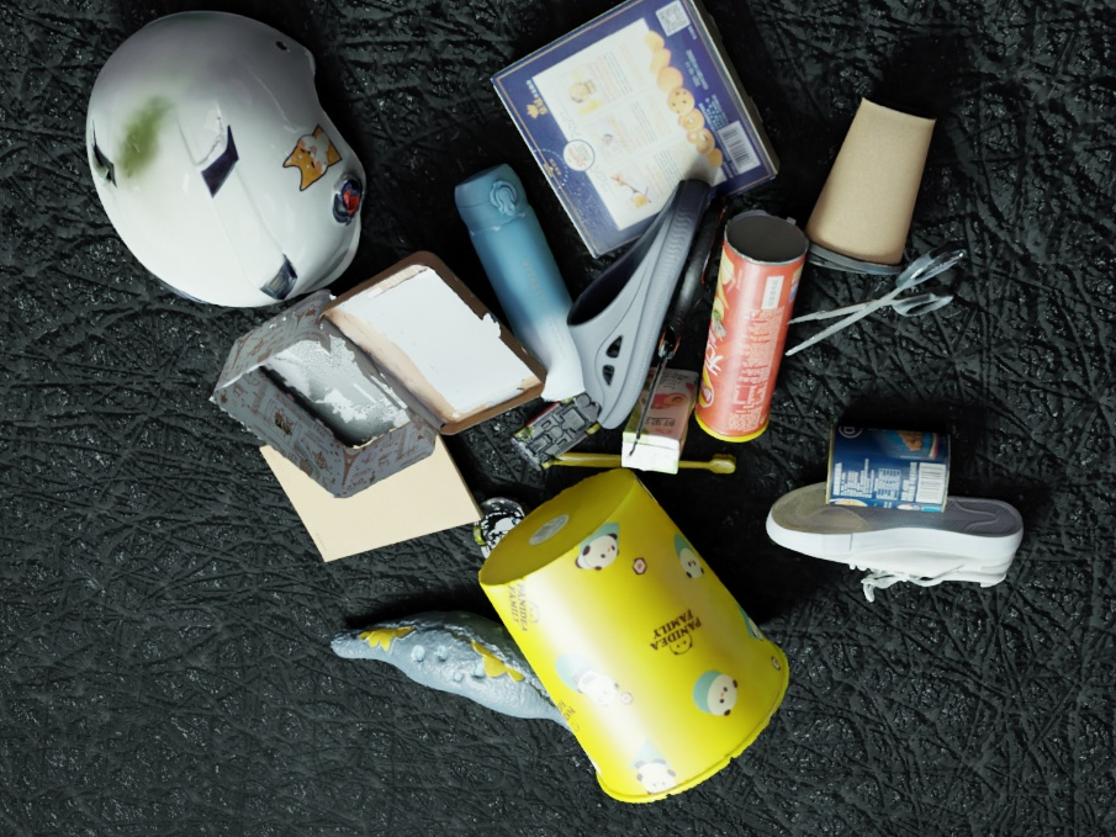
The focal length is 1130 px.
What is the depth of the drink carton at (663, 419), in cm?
104.9
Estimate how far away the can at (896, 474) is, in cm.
106.0
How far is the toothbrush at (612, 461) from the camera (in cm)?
114.0
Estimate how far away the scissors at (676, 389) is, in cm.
95.1
